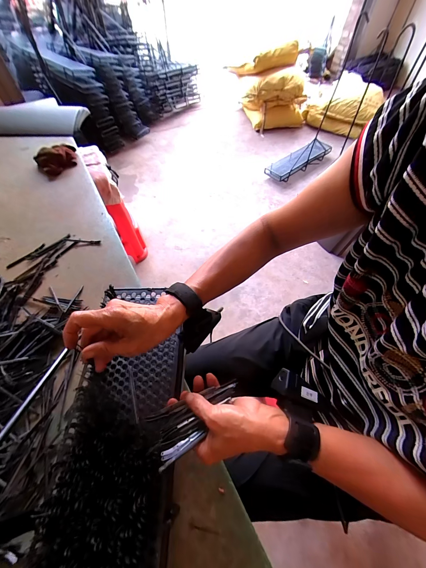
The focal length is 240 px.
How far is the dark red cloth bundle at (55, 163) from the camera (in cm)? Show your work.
Edge pixels: (38, 169), (75, 148)
Real size ≈ 13.3 cm
Size in pixels = √((75 - 38)² + (169 - 148)²) = 43 px
Depth = focal length · real size / size in pixels = 240 · 13.3 / 43 = 74.2 cm
